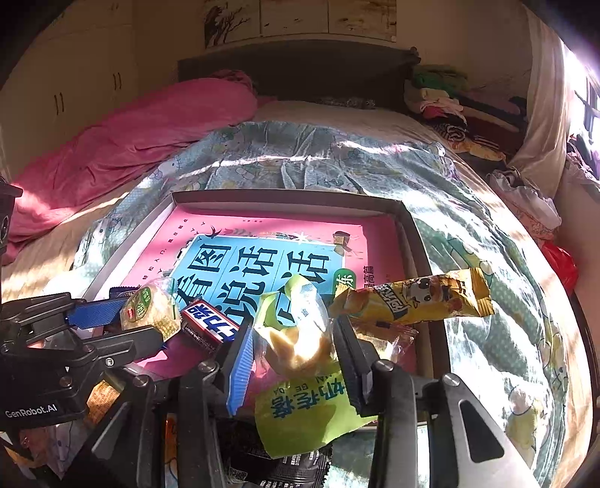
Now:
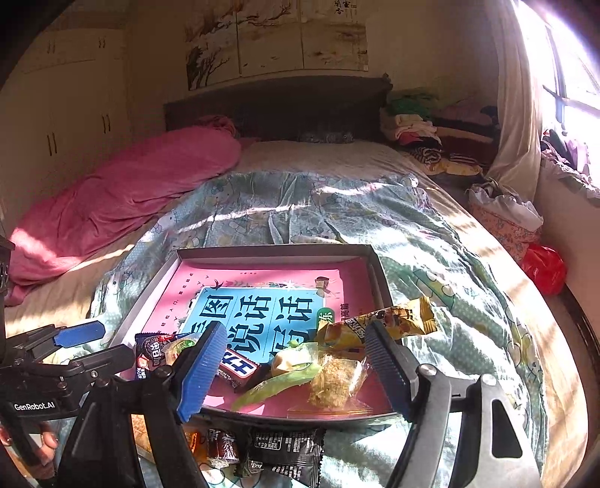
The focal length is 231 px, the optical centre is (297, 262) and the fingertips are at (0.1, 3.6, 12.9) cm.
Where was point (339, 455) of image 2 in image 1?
[350, 466]
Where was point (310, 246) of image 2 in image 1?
[329, 194]
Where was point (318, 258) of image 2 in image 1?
[338, 210]
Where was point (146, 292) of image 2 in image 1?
[130, 239]
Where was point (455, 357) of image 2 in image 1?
[488, 348]
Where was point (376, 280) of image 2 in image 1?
[408, 242]
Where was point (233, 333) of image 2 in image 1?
[225, 292]
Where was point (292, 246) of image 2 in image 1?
[307, 192]
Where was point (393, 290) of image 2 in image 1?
[427, 256]
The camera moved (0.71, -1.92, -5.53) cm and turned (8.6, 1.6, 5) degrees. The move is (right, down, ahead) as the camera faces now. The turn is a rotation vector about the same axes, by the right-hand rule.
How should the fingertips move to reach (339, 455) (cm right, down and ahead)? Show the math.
In image 1: (350, 466)
Lens distortion: large, but it mostly cancels out here
With the camera's turn undone = (350, 466) rotated by (-8.6, -1.6, -5) degrees = (373, 529)
Shift in y = 529 - 455 = 74 px
Pixels from centre = 529 - 262 = 267 px
Depth = (focal length * move down - pixels from centre * move ahead) / shift = (231 * (-1.92) - 267 * (-5.53)) / 74 = (-443.52 - (-1476.51)) / 74 = 1032.99 / 74 = 14.0 cm
Right of the camera ~ 3.6 cm
Down from the camera ~ 16.1 cm
Offset = (right, down, depth) - fingertips = (3.6, 16.1, 14.0) - (0.1, 3.6, 12.9) = (3.5, 12.5, 1.1) cm
Would closing now pinch that exact spot? no
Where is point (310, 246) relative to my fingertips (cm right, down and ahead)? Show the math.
In image 1: (329, 194)
Lens distortion: too large to triangulate
Depth ~ 32.1 cm
Right of the camera = (x - centre x) * depth / focal length = (310 - 297) * 32.1 / 231 = 1.8 cm
Down from the camera = (y - centre y) * depth / focal length = (246 - 262) * 32.1 / 231 = -2.2 cm
Offset = (right, down, depth) - fingertips = (1.8, -2.2, 32.1) - (0.1, 3.6, 12.9) = (1.7, -5.8, 19.2) cm
Would closing now pinch that exact spot? no
